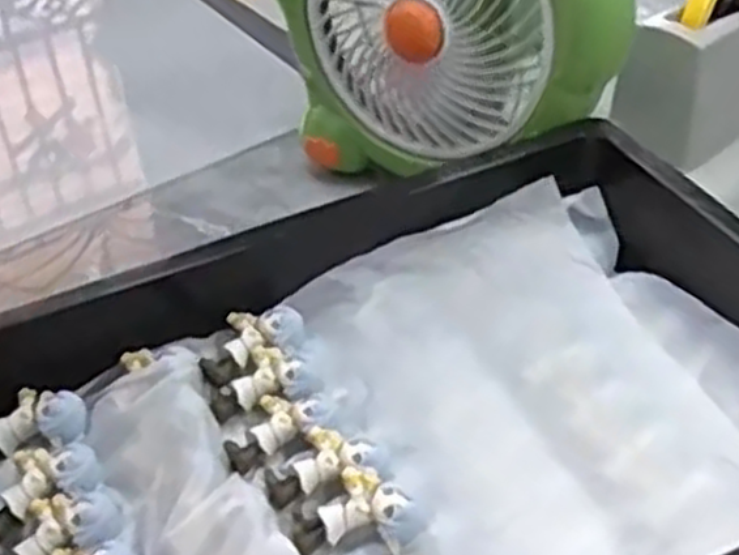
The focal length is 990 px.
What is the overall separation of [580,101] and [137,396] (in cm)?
32.6

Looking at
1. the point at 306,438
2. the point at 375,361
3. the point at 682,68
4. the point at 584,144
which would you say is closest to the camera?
the point at 306,438

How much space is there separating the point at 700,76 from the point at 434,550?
1.362 feet

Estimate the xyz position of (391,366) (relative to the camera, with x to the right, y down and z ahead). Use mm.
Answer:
(12, 51, 559)

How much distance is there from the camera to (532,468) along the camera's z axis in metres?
0.502

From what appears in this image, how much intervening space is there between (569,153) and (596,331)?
122mm

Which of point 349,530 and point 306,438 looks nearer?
point 349,530

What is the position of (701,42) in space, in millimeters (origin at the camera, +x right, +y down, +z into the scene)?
(229, -161, 698)

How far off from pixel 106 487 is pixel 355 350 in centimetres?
15.8

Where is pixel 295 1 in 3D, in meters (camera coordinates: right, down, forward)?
(-0.052, -0.193, 0.706)

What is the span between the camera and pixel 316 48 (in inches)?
28.02

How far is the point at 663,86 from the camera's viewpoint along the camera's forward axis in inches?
28.58

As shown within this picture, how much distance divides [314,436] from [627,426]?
0.164 metres

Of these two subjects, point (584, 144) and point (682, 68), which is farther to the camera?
point (682, 68)

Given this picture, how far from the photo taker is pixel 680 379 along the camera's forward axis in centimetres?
54.3

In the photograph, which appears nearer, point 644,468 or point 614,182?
point 644,468

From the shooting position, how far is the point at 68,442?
0.527 metres

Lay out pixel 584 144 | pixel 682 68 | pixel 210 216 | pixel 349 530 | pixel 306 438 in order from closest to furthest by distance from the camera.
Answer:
1. pixel 349 530
2. pixel 306 438
3. pixel 584 144
4. pixel 682 68
5. pixel 210 216

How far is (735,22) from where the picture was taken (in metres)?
0.737

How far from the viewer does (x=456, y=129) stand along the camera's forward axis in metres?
0.777

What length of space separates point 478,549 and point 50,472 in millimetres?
224

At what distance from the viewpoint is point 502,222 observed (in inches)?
24.15

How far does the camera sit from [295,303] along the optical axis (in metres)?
0.597
